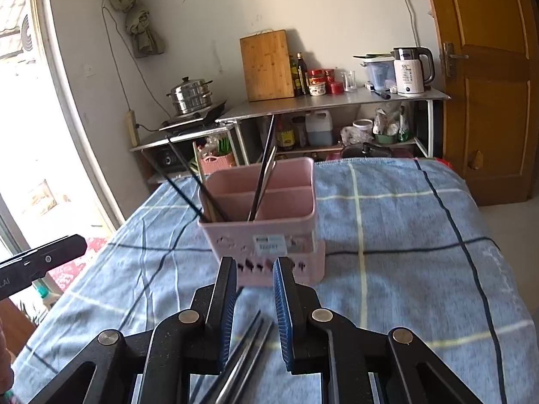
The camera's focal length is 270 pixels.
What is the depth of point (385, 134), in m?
1.405
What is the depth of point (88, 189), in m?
1.441
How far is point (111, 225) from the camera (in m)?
1.573
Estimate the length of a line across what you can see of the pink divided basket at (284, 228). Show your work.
Real size ≈ 14.1 cm
Edge pixels: (205, 234), (317, 219)
Size in the image = sqrt((317 - 205)^2 + (234 - 219)^2) = 113 px
